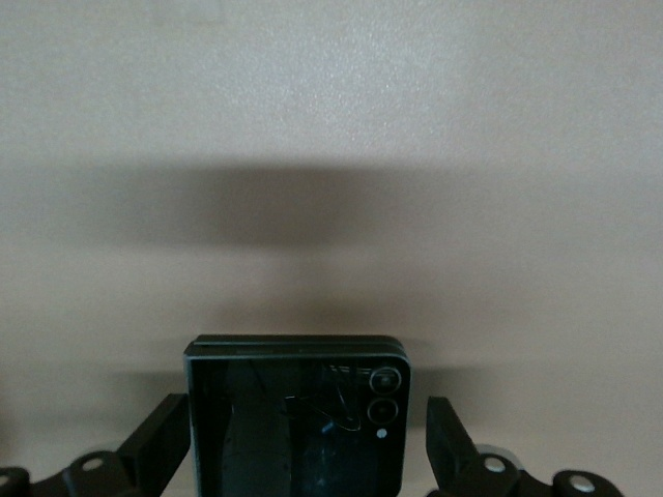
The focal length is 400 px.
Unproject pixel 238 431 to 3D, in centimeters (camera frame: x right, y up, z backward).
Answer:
(-3.4, -6.4, -14.3)

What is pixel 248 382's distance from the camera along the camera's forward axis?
13.9 centimetres

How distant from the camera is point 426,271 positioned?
6.09 inches

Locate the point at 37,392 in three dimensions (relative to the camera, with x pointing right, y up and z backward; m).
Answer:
(-0.118, -0.056, -0.158)

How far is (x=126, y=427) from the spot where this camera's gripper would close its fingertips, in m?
0.08

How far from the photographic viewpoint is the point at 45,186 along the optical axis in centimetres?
13.7

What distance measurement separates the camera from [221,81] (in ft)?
0.43

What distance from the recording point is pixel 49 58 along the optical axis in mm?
127

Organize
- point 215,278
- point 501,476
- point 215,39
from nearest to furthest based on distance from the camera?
point 501,476 < point 215,39 < point 215,278

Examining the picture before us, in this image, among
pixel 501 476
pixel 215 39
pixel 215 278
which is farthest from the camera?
pixel 215 278

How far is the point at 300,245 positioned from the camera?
0.488 feet

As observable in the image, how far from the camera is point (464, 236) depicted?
0.15 m

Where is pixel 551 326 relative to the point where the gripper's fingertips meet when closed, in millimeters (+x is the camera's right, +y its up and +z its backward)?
(100, 32, -1)

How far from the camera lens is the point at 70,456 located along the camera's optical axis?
0.547ft

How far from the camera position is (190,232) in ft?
0.47

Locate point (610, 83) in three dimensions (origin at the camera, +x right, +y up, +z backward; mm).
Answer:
(97, 60, -140)

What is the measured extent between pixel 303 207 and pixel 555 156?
9.4 cm

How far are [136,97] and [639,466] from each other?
0.27 metres

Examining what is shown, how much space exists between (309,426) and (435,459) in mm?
45

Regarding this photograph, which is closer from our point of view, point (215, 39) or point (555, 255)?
point (215, 39)

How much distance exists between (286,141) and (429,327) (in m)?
0.09

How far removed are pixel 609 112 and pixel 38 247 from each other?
0.21 m

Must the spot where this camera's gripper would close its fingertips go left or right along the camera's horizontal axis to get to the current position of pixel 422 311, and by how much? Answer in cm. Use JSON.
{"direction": "right", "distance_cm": 4.5}

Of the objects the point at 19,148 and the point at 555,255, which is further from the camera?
the point at 555,255

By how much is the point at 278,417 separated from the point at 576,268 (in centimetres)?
12.9

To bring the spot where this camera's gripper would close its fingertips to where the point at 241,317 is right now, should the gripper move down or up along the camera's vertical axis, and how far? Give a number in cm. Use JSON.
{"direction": "up", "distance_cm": 3.7}

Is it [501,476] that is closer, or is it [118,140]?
[501,476]
